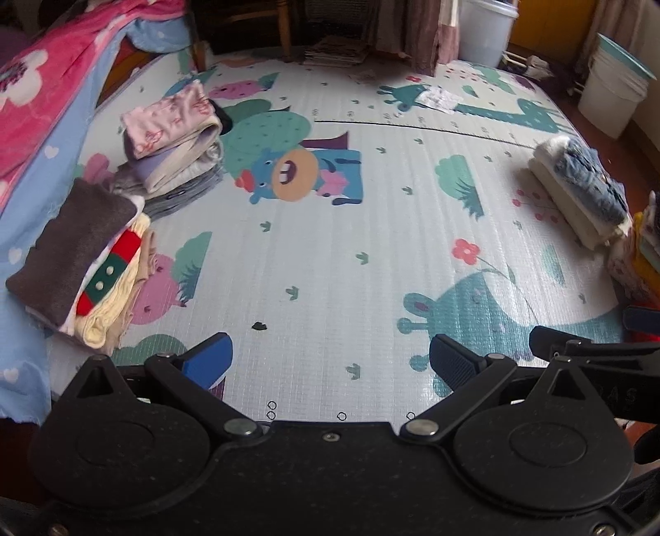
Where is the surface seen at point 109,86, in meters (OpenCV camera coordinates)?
(-0.616, -0.493, 0.560)

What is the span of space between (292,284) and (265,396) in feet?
0.61

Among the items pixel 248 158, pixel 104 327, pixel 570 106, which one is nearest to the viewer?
pixel 104 327

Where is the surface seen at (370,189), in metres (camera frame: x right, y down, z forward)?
(0.077, -0.160, 0.620)

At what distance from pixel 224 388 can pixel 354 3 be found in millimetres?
1568

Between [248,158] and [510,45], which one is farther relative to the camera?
[510,45]

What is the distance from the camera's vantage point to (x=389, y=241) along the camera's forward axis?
0.55 metres

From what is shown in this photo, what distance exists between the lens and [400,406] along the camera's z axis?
402 mm

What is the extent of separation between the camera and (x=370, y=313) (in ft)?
1.57

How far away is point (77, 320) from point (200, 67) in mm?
1140

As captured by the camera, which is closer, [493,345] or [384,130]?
[493,345]

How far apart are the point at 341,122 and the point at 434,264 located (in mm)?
471

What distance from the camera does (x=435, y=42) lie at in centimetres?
66.6

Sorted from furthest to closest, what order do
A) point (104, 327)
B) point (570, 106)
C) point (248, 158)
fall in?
1. point (570, 106)
2. point (248, 158)
3. point (104, 327)

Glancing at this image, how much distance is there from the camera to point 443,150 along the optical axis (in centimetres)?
70.4

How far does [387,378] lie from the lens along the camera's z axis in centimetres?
42.5

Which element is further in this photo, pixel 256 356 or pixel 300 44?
pixel 300 44

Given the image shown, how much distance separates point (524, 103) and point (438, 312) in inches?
40.64

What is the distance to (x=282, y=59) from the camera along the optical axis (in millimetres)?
1019

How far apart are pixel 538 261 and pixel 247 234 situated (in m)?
0.59

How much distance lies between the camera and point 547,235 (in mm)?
570

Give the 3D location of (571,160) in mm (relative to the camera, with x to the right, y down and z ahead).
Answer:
(552, -244, 517)

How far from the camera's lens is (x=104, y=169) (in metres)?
0.61
